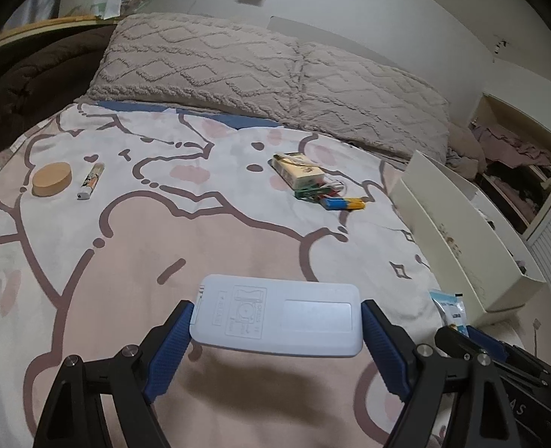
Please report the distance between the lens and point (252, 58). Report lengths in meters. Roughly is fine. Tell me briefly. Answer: It's roughly 0.56 m from the lens.
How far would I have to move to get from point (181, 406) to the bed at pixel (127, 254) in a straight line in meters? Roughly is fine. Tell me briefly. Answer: I get 0.14 m.
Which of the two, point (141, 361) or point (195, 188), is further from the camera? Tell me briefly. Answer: Point (195, 188), by depth.
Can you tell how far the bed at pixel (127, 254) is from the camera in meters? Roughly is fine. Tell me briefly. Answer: Looks like 0.18 m.
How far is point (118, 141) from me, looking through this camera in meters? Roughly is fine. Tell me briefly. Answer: Around 0.31 m.
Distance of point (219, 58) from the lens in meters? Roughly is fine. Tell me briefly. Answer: Somewhere near 0.53 m.
